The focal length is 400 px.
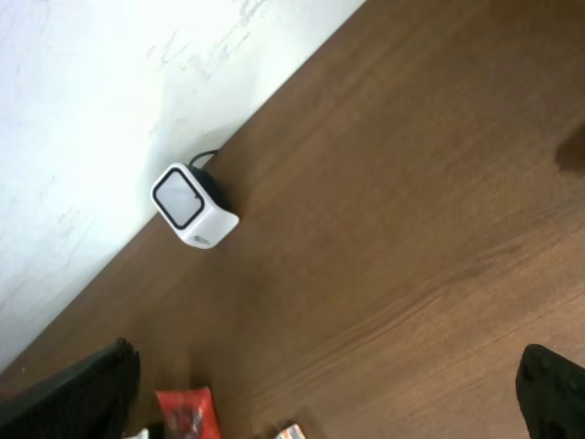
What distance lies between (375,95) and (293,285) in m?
0.307

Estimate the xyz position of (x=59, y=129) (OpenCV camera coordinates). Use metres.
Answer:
(-0.316, -0.122, 0.564)

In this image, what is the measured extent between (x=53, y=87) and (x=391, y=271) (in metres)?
0.486

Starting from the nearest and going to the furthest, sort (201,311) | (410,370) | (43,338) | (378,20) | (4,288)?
(410,370), (378,20), (201,311), (4,288), (43,338)

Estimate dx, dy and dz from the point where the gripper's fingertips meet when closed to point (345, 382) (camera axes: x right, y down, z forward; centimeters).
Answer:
(6.5, 18.6, 43.7)

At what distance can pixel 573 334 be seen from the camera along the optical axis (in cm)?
39.5

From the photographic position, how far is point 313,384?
21.98 inches

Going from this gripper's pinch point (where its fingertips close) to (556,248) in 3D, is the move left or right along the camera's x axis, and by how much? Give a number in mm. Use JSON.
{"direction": "right", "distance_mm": 286}

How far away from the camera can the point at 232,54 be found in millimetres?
579

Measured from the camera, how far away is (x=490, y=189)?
0.461 m

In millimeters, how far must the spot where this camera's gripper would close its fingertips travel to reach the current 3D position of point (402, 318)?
438

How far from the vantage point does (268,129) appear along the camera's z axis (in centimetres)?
67.0

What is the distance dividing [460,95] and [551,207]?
0.183 m

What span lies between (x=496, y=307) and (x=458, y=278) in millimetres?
53

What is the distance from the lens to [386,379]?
500mm

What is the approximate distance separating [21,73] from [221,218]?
30.9cm

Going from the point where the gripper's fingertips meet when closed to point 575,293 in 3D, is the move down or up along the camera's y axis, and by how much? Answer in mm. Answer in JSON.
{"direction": "down", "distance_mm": 45}

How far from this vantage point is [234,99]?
0.651m

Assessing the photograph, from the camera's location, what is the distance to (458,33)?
0.511 m

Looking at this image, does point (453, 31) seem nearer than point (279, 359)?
Yes

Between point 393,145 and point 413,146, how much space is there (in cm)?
3.0

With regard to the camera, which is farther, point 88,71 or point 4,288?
point 4,288

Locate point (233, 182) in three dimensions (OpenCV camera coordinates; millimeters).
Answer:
(-100, -64, 697)

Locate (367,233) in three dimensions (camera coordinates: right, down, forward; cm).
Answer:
(10.5, 2.0, 54.5)

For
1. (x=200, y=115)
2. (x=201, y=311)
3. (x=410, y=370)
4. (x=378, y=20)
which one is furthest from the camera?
(x=201, y=311)

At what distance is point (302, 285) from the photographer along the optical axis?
59.0 centimetres
